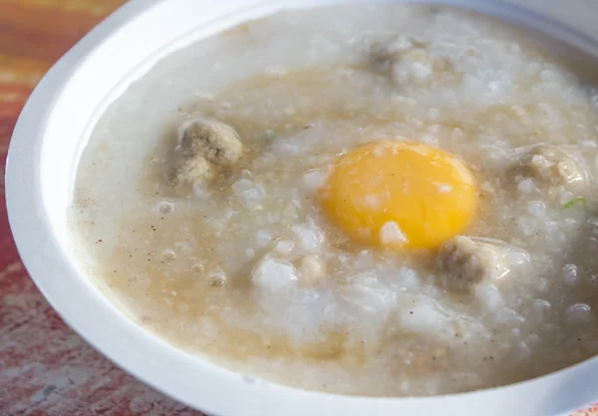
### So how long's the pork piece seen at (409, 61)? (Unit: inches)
It's about 0.9 inches long.

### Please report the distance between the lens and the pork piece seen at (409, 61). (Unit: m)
Roughly 0.283 meters from the viewpoint.

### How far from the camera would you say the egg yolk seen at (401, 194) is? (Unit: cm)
24.8 centimeters, roughly.

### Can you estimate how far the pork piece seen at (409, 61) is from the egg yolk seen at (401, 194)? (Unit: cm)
Roughly 5.2 centimeters in a straight line.

